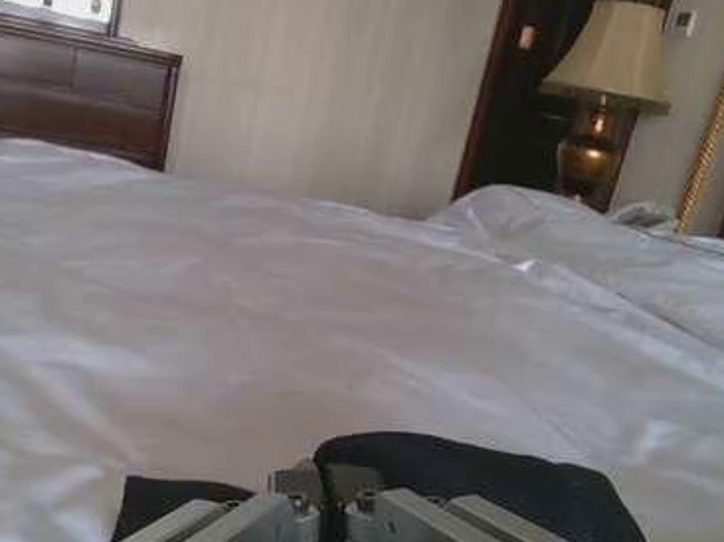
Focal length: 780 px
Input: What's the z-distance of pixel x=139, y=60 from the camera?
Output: Looks like 2.98 m.
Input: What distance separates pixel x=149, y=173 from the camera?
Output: Looks like 1.60 m.
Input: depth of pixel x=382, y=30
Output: Approximately 3.79 m.
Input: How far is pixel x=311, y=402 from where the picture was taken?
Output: 0.62 m from the camera.
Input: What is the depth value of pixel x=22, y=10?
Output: Estimated at 3.13 m.
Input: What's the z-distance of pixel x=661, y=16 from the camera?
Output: That's 2.69 m.
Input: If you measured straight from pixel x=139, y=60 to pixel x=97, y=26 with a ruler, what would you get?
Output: The distance is about 0.44 m.
